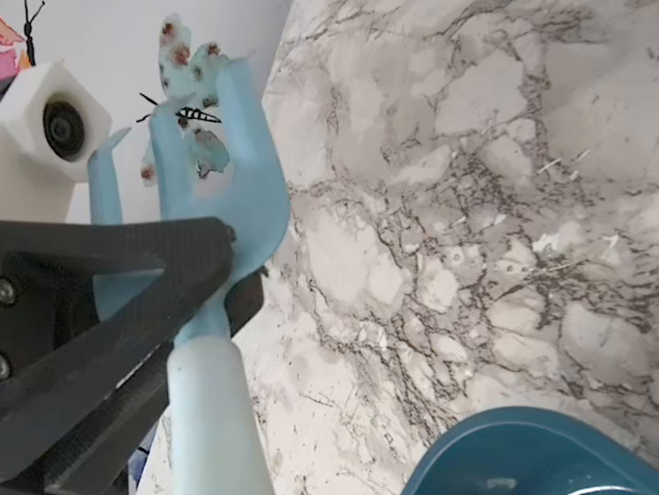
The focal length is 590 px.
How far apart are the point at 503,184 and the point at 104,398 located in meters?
0.24

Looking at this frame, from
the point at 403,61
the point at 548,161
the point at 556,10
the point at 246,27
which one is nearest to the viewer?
the point at 548,161

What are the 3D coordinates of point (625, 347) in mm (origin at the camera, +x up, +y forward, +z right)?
(-38, 249, 111)

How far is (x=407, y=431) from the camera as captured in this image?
0.32 metres

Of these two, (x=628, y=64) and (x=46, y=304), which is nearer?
(x=46, y=304)

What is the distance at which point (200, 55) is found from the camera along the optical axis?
23.88 inches

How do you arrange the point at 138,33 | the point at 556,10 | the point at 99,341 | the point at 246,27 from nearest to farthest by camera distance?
the point at 99,341
the point at 556,10
the point at 138,33
the point at 246,27

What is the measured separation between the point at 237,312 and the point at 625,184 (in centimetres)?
19.0

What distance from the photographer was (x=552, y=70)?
1.036 ft

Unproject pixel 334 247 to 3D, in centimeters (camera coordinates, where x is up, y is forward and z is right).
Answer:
(-0.2, 41.3, 0.1)

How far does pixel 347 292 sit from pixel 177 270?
10.62 inches

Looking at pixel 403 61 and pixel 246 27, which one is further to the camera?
pixel 246 27

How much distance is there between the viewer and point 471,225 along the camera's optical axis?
0.33 metres

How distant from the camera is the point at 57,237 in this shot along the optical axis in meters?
0.13

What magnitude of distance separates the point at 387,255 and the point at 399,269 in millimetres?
15

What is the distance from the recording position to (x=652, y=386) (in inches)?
9.31

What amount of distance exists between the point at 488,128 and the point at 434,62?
6.7 centimetres

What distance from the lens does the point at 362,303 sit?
14.77 inches

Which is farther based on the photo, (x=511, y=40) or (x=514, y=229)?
(x=511, y=40)

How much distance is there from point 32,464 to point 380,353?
0.24 m

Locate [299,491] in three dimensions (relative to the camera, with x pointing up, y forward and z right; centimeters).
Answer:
(-14.9, 37.2, -2.0)

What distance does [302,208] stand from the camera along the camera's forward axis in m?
0.46

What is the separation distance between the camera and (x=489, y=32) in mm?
356
